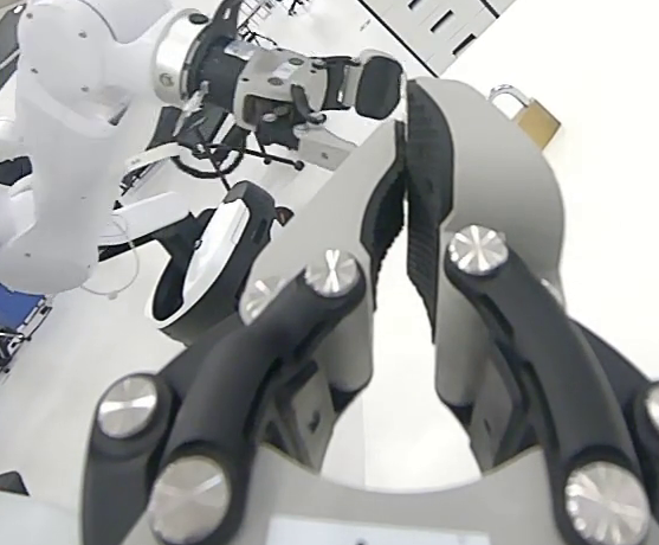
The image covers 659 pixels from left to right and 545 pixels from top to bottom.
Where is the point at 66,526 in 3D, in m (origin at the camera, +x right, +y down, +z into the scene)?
(-0.211, 0.202, 0.523)

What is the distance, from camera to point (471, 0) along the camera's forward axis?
199.3 cm

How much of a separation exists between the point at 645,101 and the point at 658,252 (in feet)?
0.422

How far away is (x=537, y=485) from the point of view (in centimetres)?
7.4

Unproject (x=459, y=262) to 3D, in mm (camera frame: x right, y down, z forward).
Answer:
(22, -2, 97)

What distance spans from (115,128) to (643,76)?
447mm

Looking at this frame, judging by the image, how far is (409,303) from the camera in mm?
493

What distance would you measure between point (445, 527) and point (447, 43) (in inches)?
90.05

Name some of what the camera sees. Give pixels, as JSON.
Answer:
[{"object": "padlock", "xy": [530, 119]}]

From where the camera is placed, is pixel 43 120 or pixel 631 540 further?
pixel 43 120

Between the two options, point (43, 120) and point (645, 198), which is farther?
point (43, 120)

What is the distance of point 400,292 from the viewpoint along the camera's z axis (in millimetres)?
511

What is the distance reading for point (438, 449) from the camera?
37.9 centimetres

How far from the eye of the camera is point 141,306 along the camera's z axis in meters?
4.153

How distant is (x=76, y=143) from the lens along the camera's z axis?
50.2cm

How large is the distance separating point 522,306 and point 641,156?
317 millimetres

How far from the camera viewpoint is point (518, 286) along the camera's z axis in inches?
3.66

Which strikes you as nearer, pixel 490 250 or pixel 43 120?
pixel 490 250
